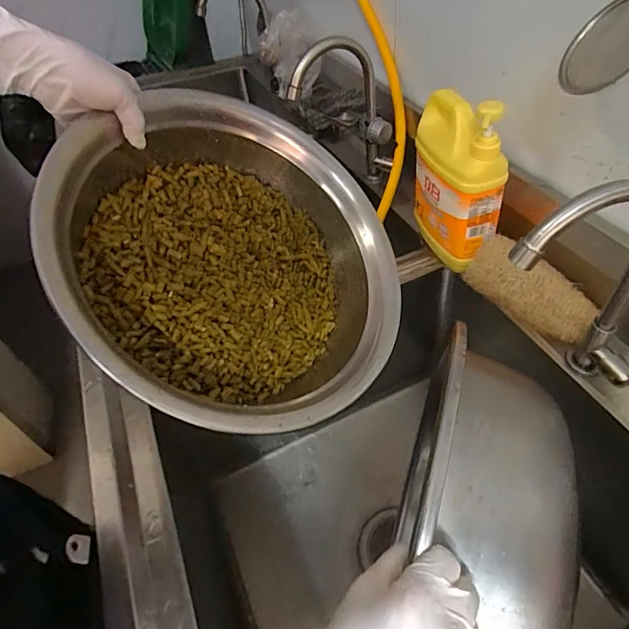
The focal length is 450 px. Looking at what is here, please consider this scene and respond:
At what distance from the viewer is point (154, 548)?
1.427 feet

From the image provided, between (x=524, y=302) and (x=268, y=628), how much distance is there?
0.52m

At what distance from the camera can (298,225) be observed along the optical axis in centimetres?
56.0

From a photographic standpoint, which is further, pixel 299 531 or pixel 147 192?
pixel 299 531

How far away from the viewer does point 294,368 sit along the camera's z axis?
19.77 inches

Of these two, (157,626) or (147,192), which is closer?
(157,626)

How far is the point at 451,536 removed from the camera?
0.29m

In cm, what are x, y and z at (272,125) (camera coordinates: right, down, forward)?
(-4.9, -22.3, 51.7)

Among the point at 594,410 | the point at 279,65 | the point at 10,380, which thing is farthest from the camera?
the point at 10,380

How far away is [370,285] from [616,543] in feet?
1.57

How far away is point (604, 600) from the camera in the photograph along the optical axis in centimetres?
57.8

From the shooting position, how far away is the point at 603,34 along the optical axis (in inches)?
15.26

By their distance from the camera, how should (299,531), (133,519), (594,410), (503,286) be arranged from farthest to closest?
(299,531) > (594,410) > (503,286) > (133,519)

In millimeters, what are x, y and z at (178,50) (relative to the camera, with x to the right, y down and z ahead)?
(-445, -874, 1453)

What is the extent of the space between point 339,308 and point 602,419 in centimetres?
40.0

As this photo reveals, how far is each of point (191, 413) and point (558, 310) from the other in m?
0.42

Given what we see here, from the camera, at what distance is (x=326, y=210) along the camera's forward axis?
555 millimetres

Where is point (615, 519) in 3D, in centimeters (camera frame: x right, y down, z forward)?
(40.3, 27.2, 59.7)

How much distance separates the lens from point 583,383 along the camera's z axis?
497 millimetres

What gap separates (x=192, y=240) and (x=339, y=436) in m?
0.43

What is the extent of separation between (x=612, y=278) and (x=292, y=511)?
542mm

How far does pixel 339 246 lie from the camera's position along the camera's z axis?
55.9cm

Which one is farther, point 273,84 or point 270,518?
point 273,84
